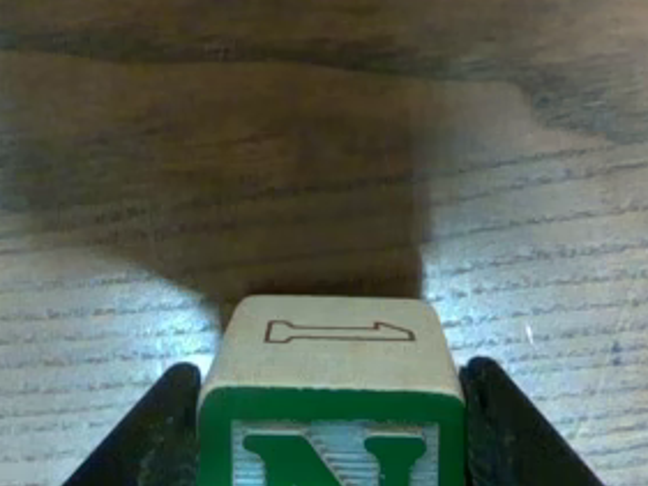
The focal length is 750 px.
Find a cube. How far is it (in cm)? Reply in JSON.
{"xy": [328, 401], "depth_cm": 7.7}
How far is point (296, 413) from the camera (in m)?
0.077
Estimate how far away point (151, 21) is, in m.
0.102
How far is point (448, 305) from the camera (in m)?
0.117
